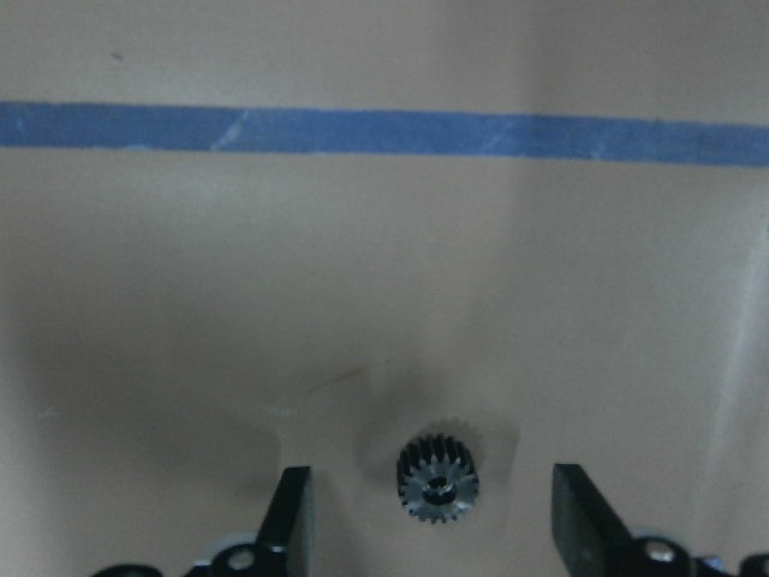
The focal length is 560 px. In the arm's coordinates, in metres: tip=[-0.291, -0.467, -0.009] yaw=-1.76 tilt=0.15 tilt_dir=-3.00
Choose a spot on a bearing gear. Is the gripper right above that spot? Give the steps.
Bearing gear: at (436, 469)
Spot straight below the gripper: (430, 490)
Offset right in the image ≈ 0.001 m
Offset up in the image ≈ 0.012 m
Image right, in the arm's axes = (cos(yaw), sin(yaw)) = (cos(-1.76), sin(-1.76)) = (-0.188, -0.982)
Image up, in the arm's axes = (-sin(yaw), cos(yaw)) = (0.982, -0.188)
Move = offset right * image right + offset up * image up = 0.001 * (-0.188, -0.982) + 0.012 * (0.982, -0.188) = (0.012, -0.003) m
Target = tip + move = (-0.291, -0.467) + (0.012, -0.003) = (-0.279, -0.470) m
Length of the move = sqrt(0.012^2 + (-0.003)^2) = 0.012 m
Lined up (within 0.02 m)? 0.012 < 0.02, so yes
